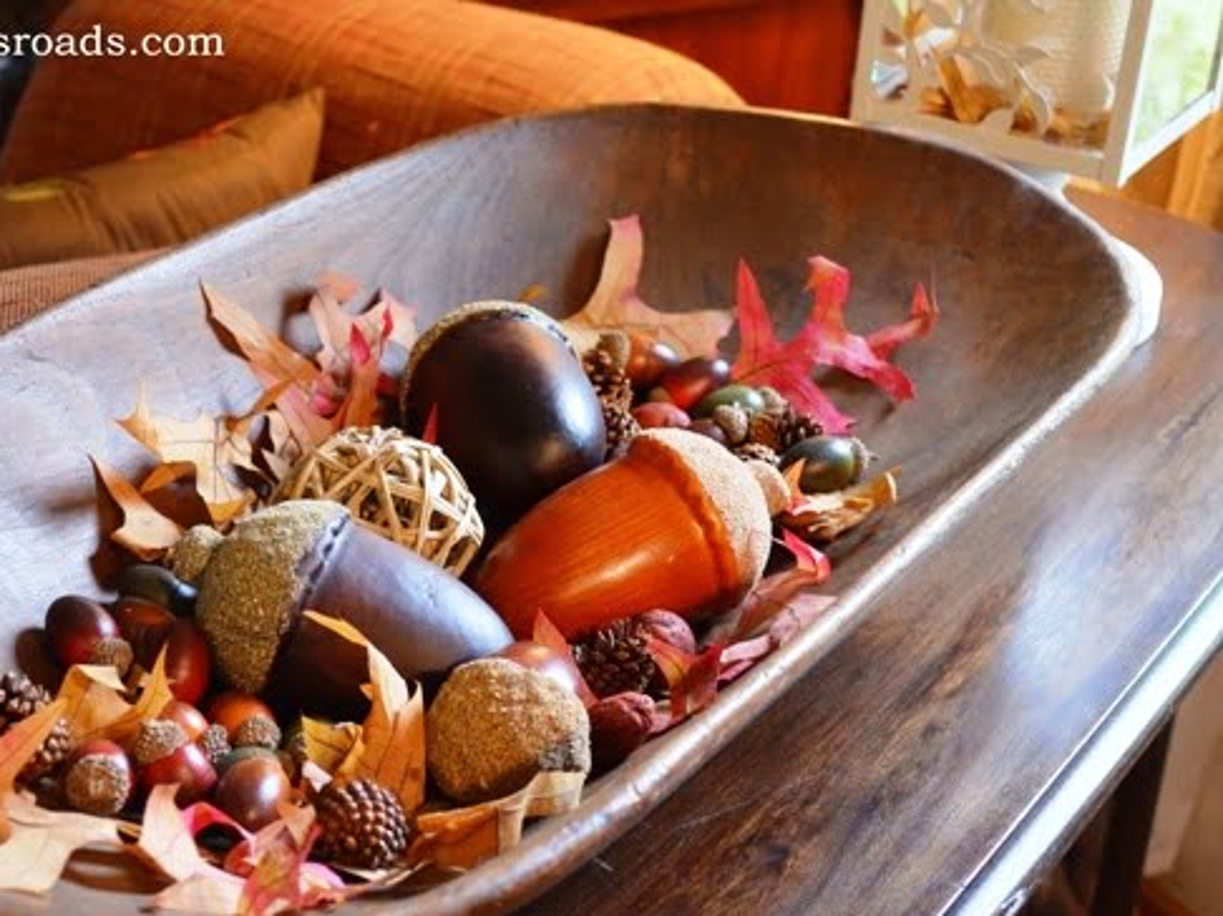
For the artificial autumn leaf at (x=824, y=343), the width is ten centimetres.
Measured from the camera, the farther of the artificial autumn leaf at (x=824, y=343) and the dark brown glossy acorn at (x=330, y=587) is the artificial autumn leaf.
Of the two, the orange throw pillow at (x=79, y=210) and the rattan ball at (x=393, y=491), the farther is the orange throw pillow.
